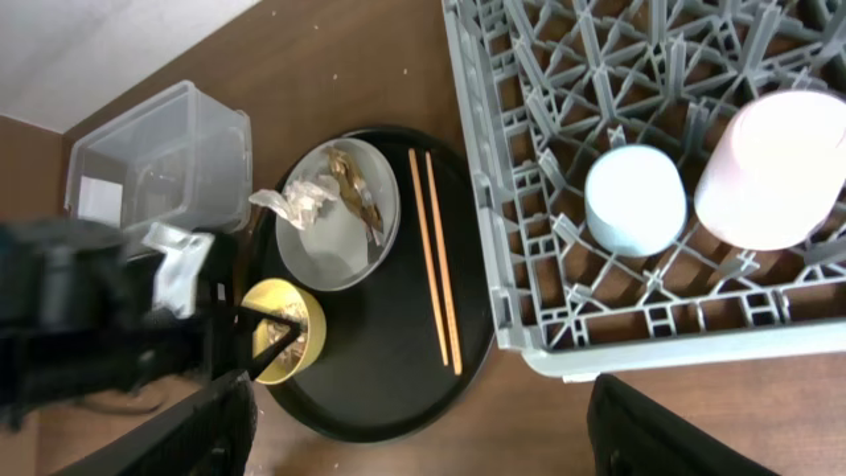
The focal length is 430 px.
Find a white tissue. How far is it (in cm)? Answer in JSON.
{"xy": [295, 204], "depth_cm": 52.6}
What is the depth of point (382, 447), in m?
0.462
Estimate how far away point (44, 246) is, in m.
0.254
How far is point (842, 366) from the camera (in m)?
0.301
